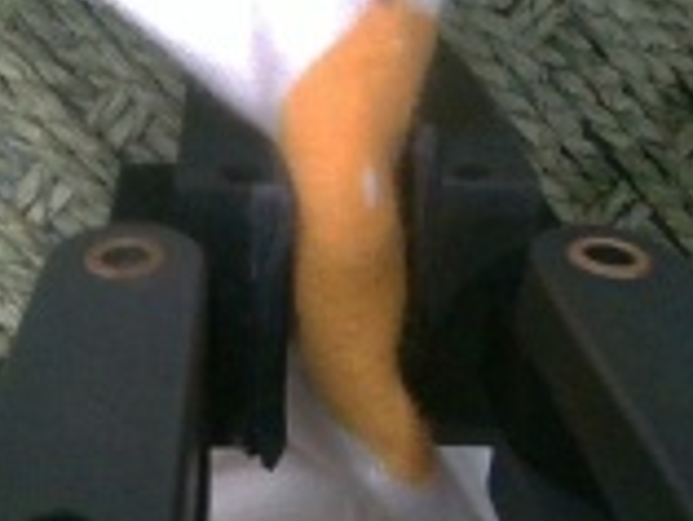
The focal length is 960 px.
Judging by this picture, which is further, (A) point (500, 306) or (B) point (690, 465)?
(A) point (500, 306)

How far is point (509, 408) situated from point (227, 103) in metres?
0.04

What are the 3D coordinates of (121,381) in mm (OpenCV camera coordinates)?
(-16, 8, 65)

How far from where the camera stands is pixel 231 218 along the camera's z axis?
0.281ft

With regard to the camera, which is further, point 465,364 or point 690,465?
point 465,364

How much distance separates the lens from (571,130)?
121 millimetres

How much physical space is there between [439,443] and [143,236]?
37mm

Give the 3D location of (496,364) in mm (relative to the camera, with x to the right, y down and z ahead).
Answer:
(14, 9, 91)

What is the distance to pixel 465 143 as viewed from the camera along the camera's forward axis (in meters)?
0.09

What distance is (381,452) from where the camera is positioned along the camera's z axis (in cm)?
9.6

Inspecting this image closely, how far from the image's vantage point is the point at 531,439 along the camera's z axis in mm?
85

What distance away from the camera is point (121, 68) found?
0.11 metres

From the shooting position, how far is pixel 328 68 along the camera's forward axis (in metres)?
0.09

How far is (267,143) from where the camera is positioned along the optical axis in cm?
9.2

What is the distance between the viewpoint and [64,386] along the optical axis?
2.55 inches

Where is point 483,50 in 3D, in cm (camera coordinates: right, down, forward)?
(1.6, -2.5, 11.6)

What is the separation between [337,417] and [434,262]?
19 millimetres

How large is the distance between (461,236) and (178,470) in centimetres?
3.8
